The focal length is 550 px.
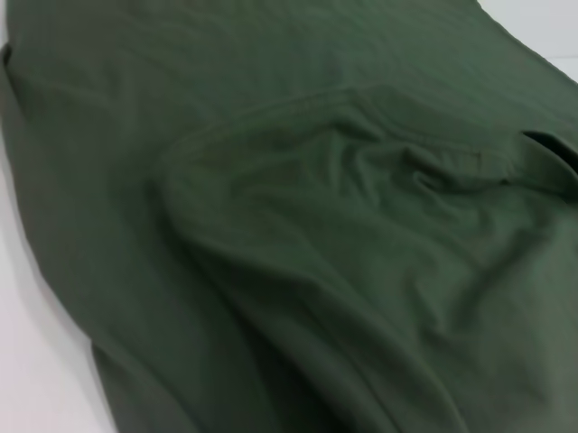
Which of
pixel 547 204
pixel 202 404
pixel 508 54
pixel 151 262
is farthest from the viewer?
pixel 508 54

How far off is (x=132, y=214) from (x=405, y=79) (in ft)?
0.878

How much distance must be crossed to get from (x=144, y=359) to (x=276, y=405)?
0.182ft

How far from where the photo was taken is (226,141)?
31.5 centimetres

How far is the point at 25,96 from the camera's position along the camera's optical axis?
299mm

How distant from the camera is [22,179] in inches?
10.28

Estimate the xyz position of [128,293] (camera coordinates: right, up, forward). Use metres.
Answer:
(-0.066, -0.031, 0.235)

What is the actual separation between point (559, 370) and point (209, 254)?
18.2cm

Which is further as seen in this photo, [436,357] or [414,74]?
[414,74]

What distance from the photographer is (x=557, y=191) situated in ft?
1.260

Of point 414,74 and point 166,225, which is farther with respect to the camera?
point 414,74

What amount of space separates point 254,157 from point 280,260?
0.079m

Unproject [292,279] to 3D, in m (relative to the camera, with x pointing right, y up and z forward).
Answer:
(0.004, -0.028, 0.256)

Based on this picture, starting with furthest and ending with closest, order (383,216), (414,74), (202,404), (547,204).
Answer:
(414,74) > (547,204) > (383,216) > (202,404)

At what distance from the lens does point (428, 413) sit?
0.766ft

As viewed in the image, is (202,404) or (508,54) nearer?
(202,404)

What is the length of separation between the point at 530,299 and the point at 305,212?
133 mm

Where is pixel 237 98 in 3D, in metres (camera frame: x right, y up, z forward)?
(-0.030, 0.079, 0.356)

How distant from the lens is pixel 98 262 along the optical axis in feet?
0.792

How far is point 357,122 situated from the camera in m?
0.356

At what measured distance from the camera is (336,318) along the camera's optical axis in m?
0.249

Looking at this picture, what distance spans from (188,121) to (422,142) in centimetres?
15.0

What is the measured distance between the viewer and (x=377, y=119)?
0.360 m
